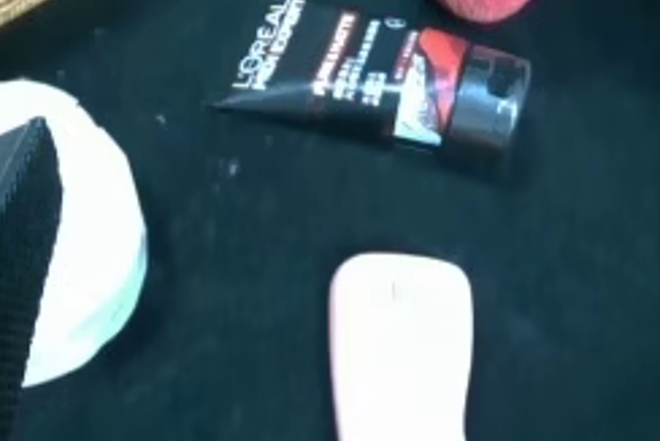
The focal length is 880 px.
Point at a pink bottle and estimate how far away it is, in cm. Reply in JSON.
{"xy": [398, 390], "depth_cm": 30.7}
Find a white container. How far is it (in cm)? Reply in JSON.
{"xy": [96, 236], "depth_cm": 29.8}
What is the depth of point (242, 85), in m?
0.371
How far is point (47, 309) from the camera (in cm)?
28.7
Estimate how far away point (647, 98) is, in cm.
43.5
